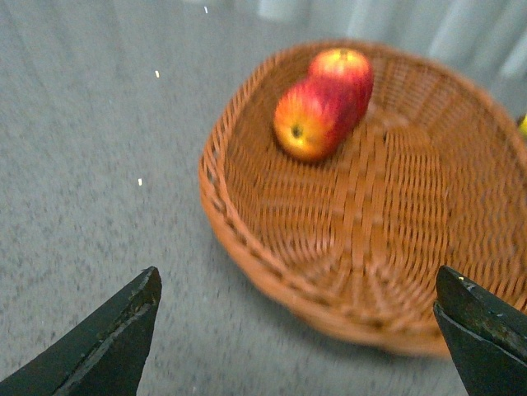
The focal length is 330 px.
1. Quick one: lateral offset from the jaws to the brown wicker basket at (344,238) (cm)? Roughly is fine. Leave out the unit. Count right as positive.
+5
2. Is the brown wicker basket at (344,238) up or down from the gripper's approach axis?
down
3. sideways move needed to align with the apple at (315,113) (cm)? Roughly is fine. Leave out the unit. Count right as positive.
+3
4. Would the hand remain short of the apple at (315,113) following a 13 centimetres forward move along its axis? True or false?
True
